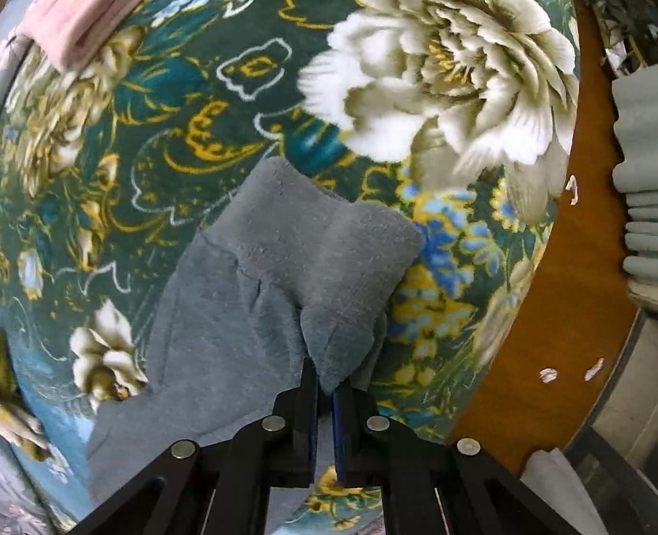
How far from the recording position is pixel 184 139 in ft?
0.561

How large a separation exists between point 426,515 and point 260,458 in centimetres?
4.2

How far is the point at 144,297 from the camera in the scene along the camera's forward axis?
0.188 m

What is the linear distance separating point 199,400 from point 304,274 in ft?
0.445

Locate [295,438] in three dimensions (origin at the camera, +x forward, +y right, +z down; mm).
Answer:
(70, -9, 47)

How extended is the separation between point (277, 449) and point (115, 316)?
0.676 feet

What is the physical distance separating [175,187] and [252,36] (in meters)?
0.124

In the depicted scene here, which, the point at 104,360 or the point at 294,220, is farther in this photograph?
the point at 104,360

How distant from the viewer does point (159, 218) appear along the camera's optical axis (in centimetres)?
17.9

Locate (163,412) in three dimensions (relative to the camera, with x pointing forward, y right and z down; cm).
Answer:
(19.2, -13.7, 11.9)

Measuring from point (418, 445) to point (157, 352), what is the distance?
193mm

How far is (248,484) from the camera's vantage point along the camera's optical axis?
0.164 feet

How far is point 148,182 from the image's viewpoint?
0.176m

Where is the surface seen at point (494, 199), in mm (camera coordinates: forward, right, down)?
(170, 111, -47)

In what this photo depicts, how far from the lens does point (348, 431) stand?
73 millimetres

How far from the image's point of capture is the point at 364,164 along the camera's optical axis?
0.171 metres

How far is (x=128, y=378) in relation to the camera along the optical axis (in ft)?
0.665

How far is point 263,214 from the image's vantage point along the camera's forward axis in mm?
143

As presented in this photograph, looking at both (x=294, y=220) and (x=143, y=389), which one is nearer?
(x=294, y=220)

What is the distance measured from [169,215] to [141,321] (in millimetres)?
87
